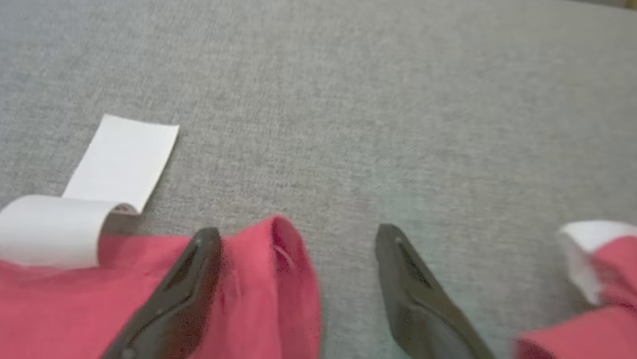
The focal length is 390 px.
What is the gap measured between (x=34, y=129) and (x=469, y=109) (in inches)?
5.75

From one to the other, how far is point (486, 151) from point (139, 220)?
11.1 centimetres

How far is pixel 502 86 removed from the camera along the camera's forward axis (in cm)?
15.2

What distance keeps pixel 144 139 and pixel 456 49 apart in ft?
0.410

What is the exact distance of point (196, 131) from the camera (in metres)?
0.123

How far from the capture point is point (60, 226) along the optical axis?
88mm

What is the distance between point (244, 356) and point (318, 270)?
0.030 metres

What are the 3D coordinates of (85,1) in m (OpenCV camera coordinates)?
(-0.098, -0.075, 0.159)

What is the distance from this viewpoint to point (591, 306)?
0.343ft

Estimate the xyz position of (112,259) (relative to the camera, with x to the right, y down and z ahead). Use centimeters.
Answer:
(-5.3, 2.0, 9.4)

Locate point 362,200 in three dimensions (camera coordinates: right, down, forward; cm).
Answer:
(1.3, 0.6, 11.6)

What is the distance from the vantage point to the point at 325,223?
0.362 ft

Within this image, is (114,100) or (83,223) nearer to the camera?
(83,223)

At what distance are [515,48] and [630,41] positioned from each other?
6.3 cm

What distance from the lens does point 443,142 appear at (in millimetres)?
132

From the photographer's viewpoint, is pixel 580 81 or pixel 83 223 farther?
pixel 580 81

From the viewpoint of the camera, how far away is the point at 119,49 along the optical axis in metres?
0.142

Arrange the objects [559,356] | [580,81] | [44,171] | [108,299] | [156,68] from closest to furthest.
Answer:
1. [559,356]
2. [108,299]
3. [44,171]
4. [156,68]
5. [580,81]

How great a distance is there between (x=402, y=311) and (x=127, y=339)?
0.180 ft

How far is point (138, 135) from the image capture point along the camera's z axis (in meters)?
0.120

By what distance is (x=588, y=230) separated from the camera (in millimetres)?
96

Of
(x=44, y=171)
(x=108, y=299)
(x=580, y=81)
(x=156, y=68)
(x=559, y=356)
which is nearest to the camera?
(x=559, y=356)

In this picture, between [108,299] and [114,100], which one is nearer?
[108,299]
